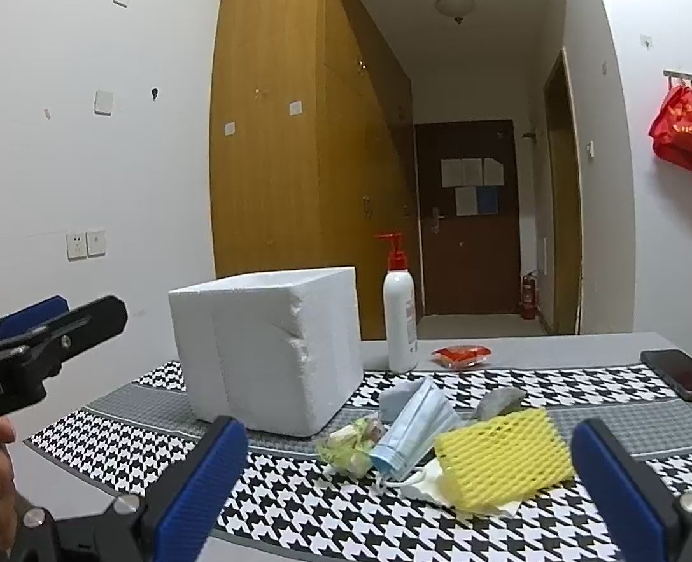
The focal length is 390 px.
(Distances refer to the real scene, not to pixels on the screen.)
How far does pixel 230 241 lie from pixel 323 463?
1640 millimetres

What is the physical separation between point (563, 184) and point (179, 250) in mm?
2563

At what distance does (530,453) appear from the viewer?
261mm

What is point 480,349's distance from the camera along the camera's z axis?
21.28 inches

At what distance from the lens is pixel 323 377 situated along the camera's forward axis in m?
0.413

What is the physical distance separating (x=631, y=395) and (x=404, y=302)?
332 millimetres

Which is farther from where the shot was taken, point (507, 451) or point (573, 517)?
point (507, 451)

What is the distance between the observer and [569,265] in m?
2.575

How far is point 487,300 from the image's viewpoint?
391.2 cm

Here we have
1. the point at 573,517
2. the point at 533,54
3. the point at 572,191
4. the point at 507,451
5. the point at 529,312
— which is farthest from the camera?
the point at 529,312

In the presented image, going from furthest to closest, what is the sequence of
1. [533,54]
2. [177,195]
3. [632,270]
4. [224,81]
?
1. [533,54]
2. [224,81]
3. [177,195]
4. [632,270]

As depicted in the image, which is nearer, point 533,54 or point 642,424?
point 642,424

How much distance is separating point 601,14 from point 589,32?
0.716 ft

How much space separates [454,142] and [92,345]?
4.146 m

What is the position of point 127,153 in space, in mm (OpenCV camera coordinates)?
(-887, -510, 1326)

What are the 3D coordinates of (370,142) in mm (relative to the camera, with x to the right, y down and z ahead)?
(139, -891, 2407)

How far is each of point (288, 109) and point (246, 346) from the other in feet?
4.999

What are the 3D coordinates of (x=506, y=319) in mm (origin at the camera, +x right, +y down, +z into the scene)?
(1584, 378, 3627)

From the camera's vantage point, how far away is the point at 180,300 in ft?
1.384

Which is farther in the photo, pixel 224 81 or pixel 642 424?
pixel 224 81

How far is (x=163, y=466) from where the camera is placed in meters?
0.342

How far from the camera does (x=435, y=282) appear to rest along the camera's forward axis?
13.376ft

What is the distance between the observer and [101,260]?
1.231 meters
